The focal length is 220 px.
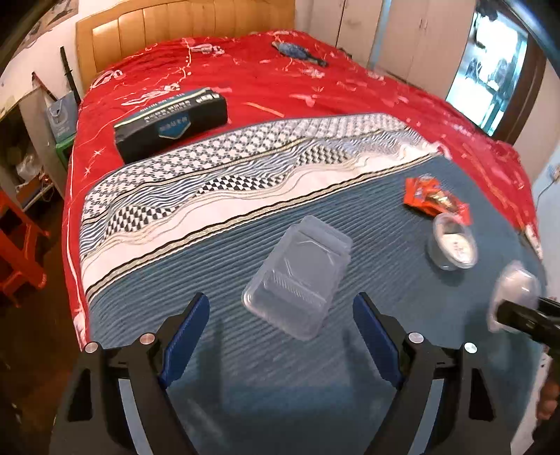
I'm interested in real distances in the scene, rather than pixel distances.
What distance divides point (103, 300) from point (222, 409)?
0.14m

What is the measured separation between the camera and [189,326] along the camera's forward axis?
0.09 m

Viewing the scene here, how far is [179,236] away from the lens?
0.18 meters

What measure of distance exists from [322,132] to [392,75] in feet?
5.89

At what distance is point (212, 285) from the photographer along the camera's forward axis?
153 millimetres

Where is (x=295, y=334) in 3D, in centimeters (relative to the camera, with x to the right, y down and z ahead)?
(1.1, 6.7, 13.9)

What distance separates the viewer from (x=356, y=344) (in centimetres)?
13.9

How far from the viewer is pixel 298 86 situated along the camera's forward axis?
0.46 meters

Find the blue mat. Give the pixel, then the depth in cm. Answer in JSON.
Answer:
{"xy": [217, 266], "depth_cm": 16.3}

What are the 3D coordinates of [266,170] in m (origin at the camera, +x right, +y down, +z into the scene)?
(-0.016, -0.081, 0.248)

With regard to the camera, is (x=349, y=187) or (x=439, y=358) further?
(x=349, y=187)

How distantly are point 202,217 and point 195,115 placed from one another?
17.9 cm

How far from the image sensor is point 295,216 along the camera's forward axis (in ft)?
0.67

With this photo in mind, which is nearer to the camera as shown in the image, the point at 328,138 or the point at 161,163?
the point at 161,163

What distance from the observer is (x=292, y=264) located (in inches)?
5.61

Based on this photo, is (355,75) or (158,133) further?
(355,75)

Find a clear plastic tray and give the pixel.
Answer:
[299, 277]

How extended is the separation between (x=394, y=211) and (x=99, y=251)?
330 millimetres

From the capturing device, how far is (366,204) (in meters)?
0.23
